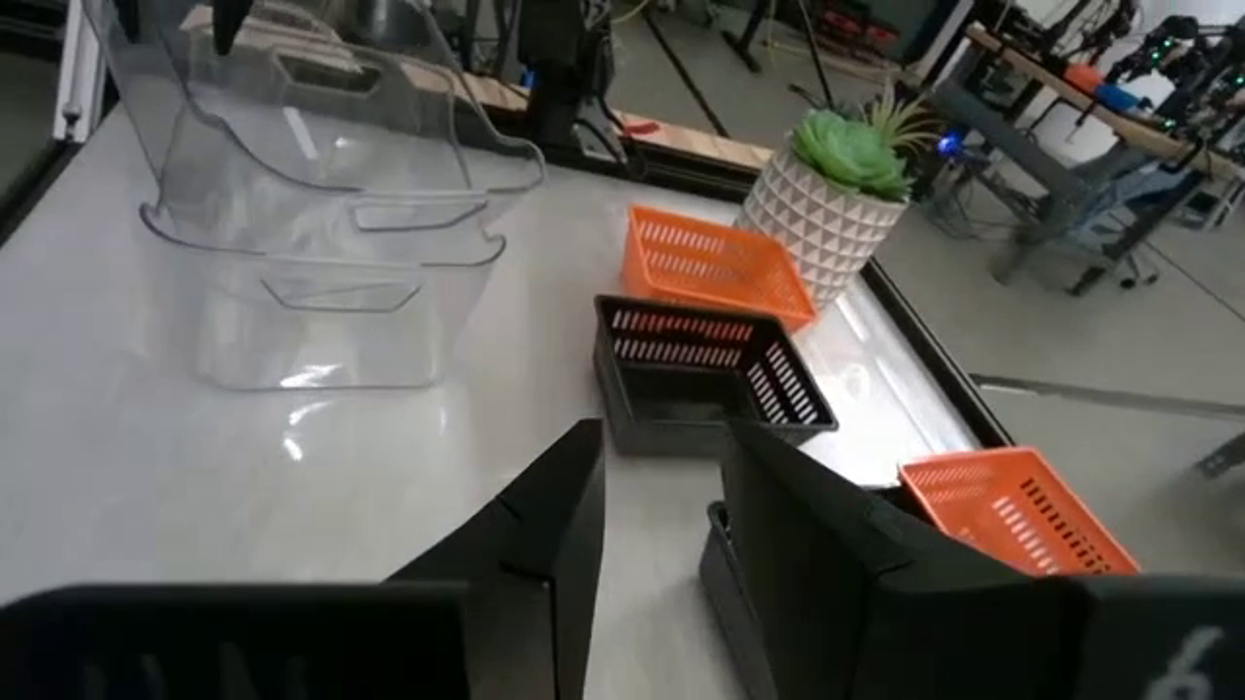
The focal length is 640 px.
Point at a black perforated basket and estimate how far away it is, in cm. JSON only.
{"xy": [703, 368], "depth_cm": 50.5}
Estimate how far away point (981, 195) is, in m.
3.657
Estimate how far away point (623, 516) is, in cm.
38.2
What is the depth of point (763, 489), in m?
0.084
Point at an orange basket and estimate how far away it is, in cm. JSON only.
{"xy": [697, 263], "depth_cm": 58.9}
